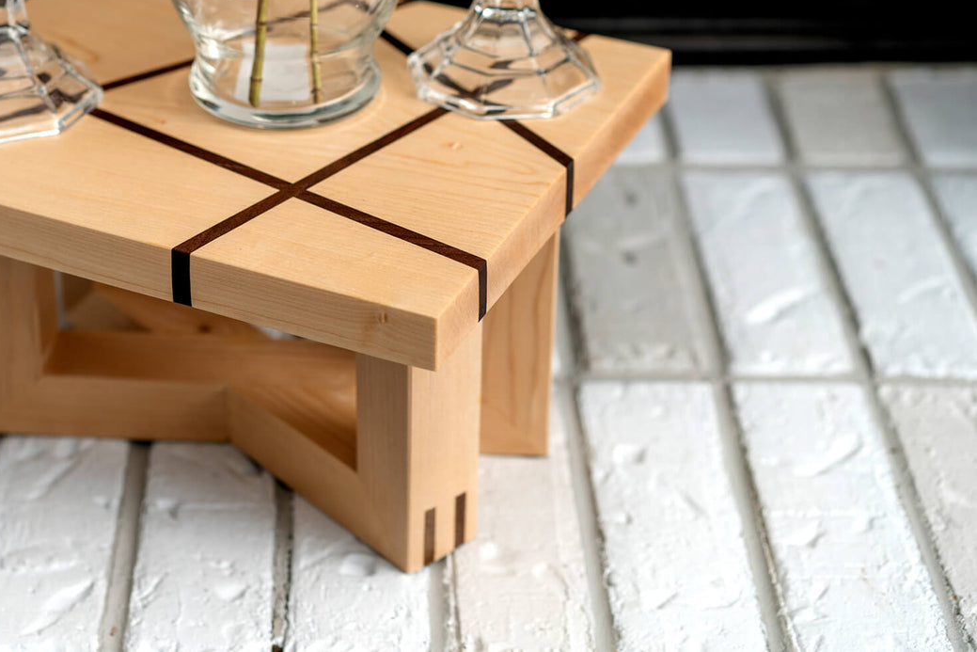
Estimate how far from the lens the white brick at [668, 519] is.
Options: 19.9 in | 38.7 in
38.7 in

Taking 59 in as the threshold, is the table base at [272, 393] beyond it from the camera?
Options: Yes | No
No

How far is the square table top from where the picture was taken?
Options: 144.6 in | 35.1 in | 71.3 in | 17.3 in
35.1 in

Would you say the surface at [831, 426] sits under 25 in away from the camera?
Options: No | Yes
No

Quick check: how far is the white brick at [668, 519] from the table base at [272, 393]?
Options: 12.4 in | 7.1 in
7.1 in

Is the surface at [28, 245] nearer than 20 in to the camera or not?
Options: Yes | No
No

distance from camera to the surface at [738, 325]?
Options: 21.3 in | 43.7 in | 183.4 in | 89.5 in
43.7 in

Can you tell how far the surface at [494, 491] is from the camera?
Options: 28.1 in | 39.4 in | 77.3 in | 55.2 in
39.4 in

